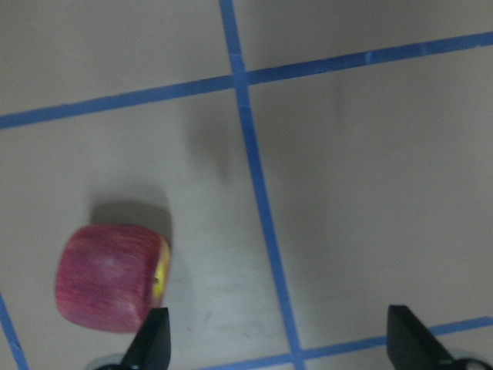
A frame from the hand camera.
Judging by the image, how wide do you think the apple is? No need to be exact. About 73 millimetres, judging by the image.
